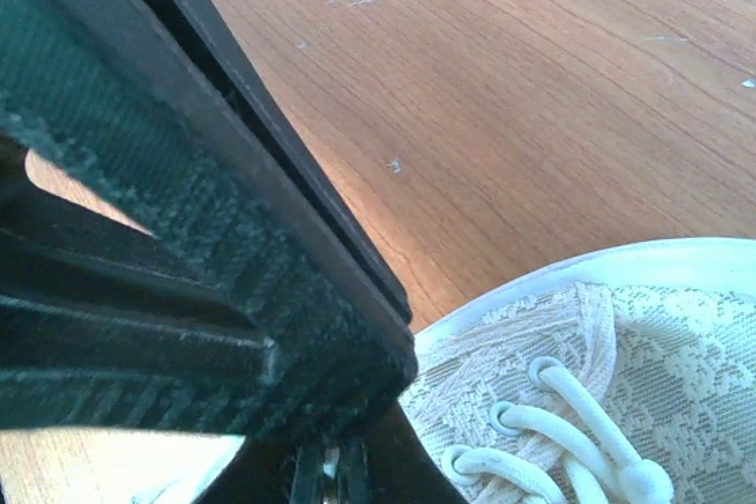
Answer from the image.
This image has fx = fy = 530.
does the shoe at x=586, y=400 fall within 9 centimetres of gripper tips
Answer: yes
